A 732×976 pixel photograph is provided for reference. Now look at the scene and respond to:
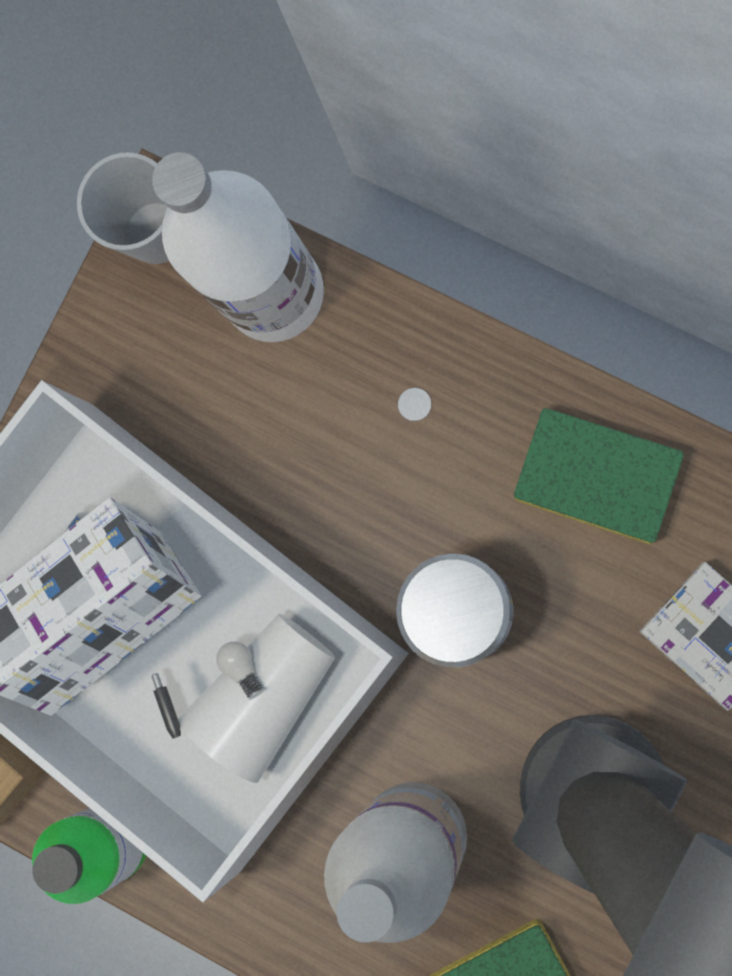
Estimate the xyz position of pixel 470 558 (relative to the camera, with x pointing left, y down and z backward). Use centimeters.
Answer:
(-6.8, 4.6, -103.2)

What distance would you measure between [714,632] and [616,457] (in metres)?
0.14

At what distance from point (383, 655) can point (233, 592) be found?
174 millimetres

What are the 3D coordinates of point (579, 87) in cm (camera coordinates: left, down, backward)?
(-16.0, -30.0, -118.3)

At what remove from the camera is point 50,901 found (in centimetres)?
183.8

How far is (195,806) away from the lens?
1.14m

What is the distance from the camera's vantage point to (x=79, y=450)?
46.29 inches

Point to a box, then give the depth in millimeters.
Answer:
[699, 632], 1088 millimeters

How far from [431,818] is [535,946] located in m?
0.16

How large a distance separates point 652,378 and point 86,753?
0.92m

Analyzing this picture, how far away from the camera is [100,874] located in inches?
41.31

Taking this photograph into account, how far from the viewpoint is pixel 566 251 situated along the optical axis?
1715mm

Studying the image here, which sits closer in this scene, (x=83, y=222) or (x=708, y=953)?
(x=708, y=953)

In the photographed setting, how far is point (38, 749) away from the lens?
1051mm

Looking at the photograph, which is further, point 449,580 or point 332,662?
point 332,662

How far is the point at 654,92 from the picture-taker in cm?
111.7

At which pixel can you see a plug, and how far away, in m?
[166,707], 1.088 m

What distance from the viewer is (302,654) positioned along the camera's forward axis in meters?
1.08

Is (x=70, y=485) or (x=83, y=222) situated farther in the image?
(x=70, y=485)
